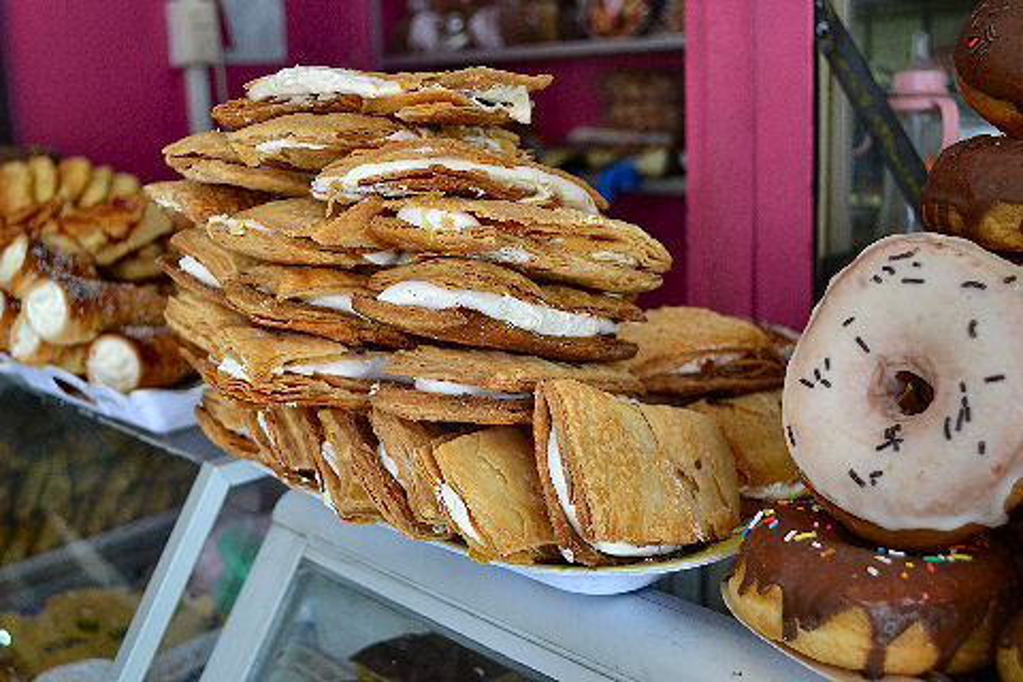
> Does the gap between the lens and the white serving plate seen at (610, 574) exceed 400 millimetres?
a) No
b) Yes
b
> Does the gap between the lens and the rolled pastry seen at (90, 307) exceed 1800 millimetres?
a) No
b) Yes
a
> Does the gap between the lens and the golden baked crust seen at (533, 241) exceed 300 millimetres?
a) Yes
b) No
a
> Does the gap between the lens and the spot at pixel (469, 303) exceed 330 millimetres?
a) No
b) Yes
b
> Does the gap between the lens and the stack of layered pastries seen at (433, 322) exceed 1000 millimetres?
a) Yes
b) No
b
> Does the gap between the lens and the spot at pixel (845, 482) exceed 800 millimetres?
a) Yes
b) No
b
